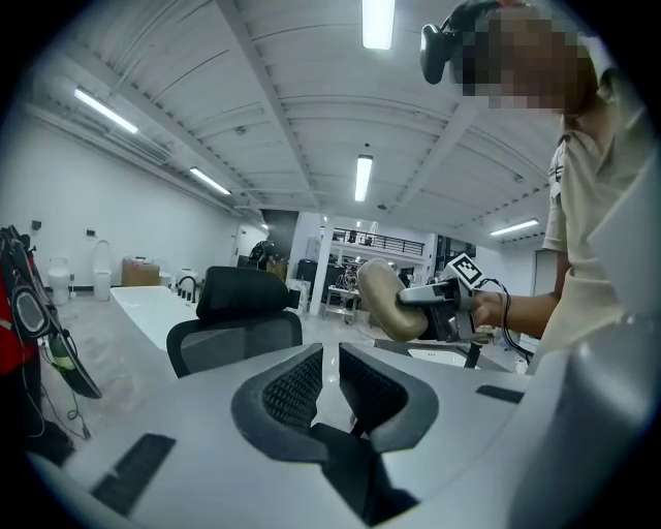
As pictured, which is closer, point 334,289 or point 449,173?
point 449,173

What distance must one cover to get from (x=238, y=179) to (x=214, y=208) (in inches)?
69.91

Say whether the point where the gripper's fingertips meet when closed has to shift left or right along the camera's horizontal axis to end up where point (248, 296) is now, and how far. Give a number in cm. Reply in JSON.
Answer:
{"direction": "left", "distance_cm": 30.2}

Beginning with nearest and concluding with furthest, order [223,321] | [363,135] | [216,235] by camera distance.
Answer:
[223,321]
[363,135]
[216,235]

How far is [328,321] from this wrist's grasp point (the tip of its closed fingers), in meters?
3.632

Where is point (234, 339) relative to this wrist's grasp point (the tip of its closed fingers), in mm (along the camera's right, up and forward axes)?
(-316, -191, 326)

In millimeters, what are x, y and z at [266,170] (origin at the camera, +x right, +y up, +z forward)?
(-1280, 1943, 2799)

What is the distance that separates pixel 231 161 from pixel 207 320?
345.6 cm

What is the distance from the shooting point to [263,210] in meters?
4.715

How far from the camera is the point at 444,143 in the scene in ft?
4.222

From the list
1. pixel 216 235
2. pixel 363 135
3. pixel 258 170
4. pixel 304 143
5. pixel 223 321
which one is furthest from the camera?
pixel 216 235

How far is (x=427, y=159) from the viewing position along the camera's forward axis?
1744 millimetres

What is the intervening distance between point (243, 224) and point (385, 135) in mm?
5218

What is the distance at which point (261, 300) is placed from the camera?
563 mm

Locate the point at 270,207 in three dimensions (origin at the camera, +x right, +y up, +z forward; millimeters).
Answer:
(-1726, 1695, 4236)

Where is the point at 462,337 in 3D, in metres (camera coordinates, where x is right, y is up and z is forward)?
(0.225, -0.123, 0.200)

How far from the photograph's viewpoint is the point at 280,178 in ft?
10.032

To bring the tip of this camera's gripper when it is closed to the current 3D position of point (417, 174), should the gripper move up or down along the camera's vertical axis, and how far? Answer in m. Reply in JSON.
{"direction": "up", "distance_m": 1.516}

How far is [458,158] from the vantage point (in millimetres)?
1514

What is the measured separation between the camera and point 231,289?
1.546 ft

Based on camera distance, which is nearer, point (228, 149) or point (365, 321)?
point (228, 149)

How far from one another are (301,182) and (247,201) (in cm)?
224.8

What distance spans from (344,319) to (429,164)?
3.550 metres

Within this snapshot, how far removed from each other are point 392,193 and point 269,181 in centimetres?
277.3

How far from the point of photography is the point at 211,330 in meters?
0.387

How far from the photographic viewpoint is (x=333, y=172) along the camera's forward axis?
261.5 cm

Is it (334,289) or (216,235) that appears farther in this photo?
(216,235)
